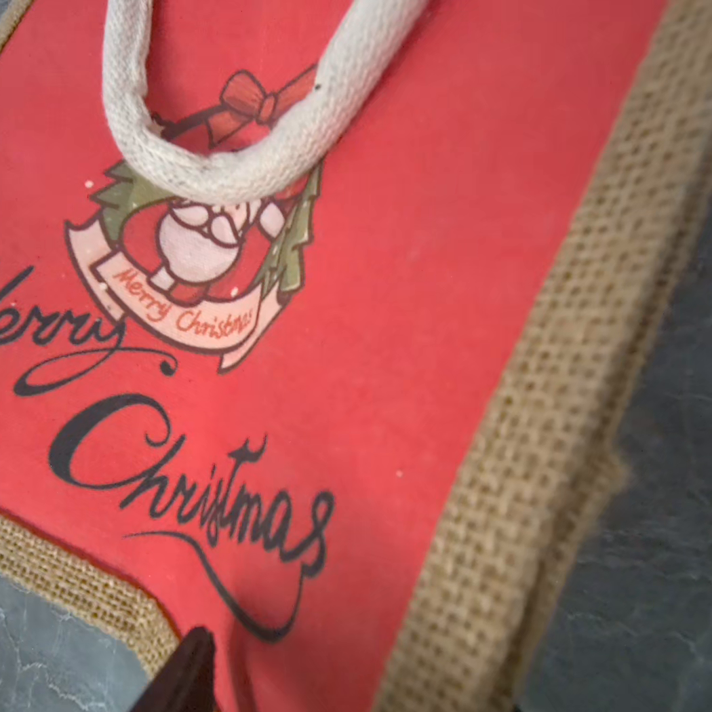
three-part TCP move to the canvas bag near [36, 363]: Left by 3.5 in, up by 1.3 in and forward by 2.7 in.
